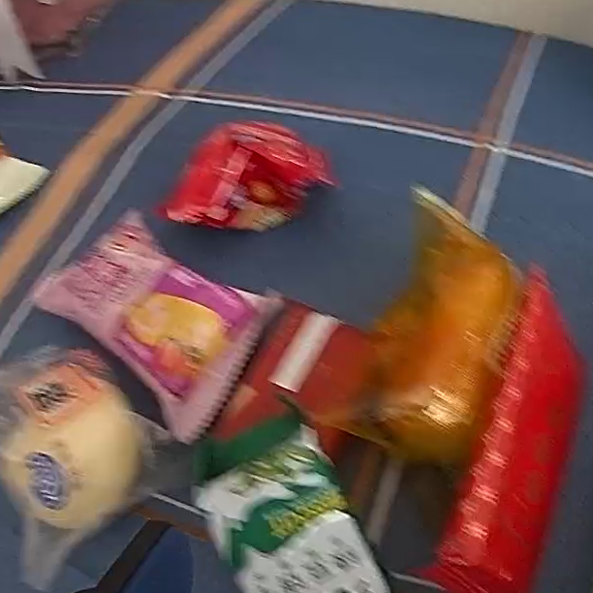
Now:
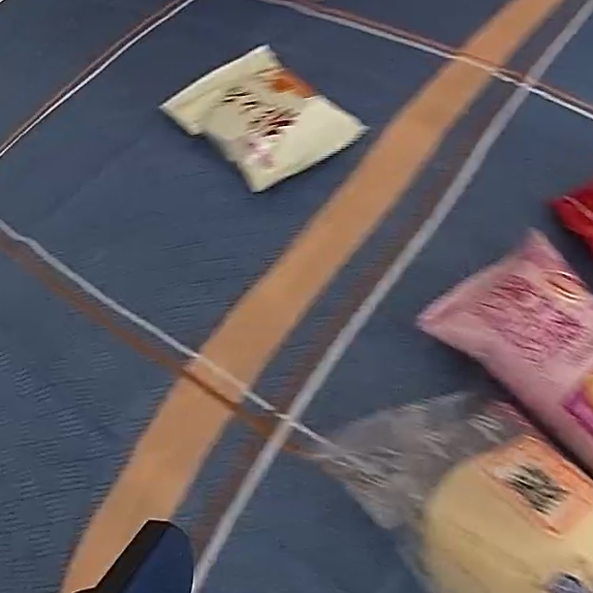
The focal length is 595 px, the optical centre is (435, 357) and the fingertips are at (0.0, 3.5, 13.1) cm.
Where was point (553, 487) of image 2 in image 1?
[62, 394]
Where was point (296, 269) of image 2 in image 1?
out of view
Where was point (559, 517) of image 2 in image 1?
[57, 414]
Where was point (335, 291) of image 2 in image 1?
[8, 298]
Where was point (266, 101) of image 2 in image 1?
out of view
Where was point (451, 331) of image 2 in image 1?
[50, 303]
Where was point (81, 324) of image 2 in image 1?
out of view
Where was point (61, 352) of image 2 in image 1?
out of view
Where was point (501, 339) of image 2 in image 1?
[73, 297]
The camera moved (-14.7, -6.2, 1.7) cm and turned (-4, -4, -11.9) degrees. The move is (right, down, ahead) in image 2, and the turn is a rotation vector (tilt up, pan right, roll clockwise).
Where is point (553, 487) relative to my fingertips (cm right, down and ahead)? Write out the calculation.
In image 1: (62, 394)
Lens distortion: too large to triangulate
Depth by eye ≈ 16.5 cm
Right of the camera ≈ 3.4 cm
Down from the camera ≈ 3.7 cm
Offset = (right, down, depth) − fingertips = (3.4, 3.7, 16.5) − (0.0, 3.5, 13.1) = (3.4, 0.2, 3.4) cm
Would closing now pinch that exact spot? no
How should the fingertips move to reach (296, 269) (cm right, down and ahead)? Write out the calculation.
In image 1: out of view, so can't triangulate
Depth by eye ≈ 23.7 cm
Right of the camera ≈ -5.7 cm
Down from the camera ≈ -3.6 cm
Offset = (right, down, depth) − fingertips = (-5.7, -3.6, 23.7) − (0.0, 3.5, 13.1) = (-5.7, -7.1, 10.6) cm
Would closing now pinch that exact spot? no
